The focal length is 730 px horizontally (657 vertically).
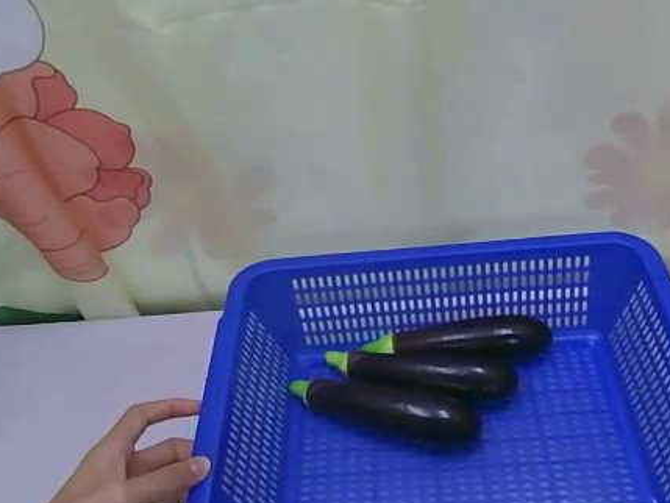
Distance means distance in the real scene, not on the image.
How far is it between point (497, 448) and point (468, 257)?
0.172m

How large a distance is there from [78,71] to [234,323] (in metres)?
0.258

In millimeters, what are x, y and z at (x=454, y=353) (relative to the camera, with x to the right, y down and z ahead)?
(103, 96, 625)

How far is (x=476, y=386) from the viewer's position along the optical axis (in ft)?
1.970

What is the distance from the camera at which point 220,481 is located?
491mm

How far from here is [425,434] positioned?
1.921ft

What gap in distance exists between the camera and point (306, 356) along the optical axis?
653 mm

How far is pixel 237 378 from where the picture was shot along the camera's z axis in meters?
0.561

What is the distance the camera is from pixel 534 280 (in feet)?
2.024

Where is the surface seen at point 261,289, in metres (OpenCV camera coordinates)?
(-0.061, 0.035, 0.617)

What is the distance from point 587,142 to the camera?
0.620 meters

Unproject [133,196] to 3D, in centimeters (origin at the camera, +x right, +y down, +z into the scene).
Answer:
(-18.7, -5.7, 68.6)

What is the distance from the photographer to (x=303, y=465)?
589 mm

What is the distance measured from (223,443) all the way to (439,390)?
18.7cm

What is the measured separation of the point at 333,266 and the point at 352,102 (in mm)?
155

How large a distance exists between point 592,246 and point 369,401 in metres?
0.233

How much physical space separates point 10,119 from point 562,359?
1.668ft

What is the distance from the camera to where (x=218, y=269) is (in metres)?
0.746
